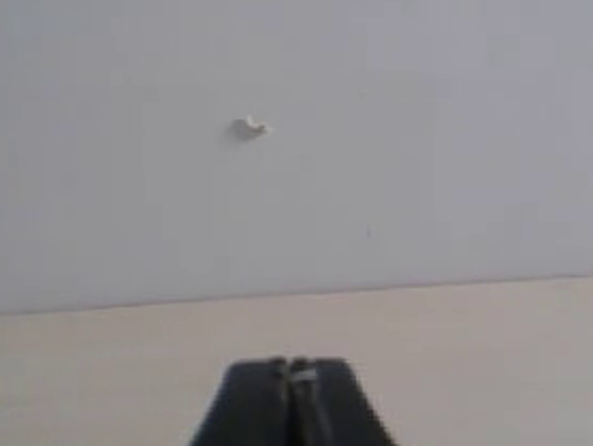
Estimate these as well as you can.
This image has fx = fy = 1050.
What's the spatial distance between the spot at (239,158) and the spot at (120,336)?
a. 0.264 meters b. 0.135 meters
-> b.
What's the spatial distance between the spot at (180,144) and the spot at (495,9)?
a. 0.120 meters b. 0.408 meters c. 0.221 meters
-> c.
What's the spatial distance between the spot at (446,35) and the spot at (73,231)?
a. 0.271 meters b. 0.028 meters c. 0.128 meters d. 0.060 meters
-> a.
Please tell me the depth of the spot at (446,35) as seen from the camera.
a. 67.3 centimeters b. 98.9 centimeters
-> a.
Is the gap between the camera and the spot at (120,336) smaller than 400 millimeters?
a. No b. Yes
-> a.
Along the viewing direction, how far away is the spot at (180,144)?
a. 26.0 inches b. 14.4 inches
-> a.
